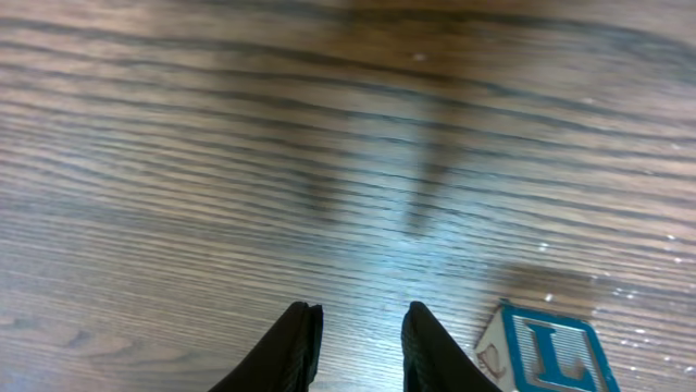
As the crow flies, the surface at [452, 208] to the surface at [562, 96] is 1.5 inches.
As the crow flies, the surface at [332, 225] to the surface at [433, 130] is 1.7 inches.
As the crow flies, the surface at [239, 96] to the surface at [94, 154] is 2.2 inches.
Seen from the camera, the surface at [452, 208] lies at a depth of 3.9 inches.
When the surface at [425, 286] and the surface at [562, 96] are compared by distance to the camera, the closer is the surface at [562, 96].
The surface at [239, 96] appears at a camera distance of 3.5 inches.
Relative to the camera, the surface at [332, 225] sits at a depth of 4.3 inches.
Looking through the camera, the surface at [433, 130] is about 3.4 inches away.
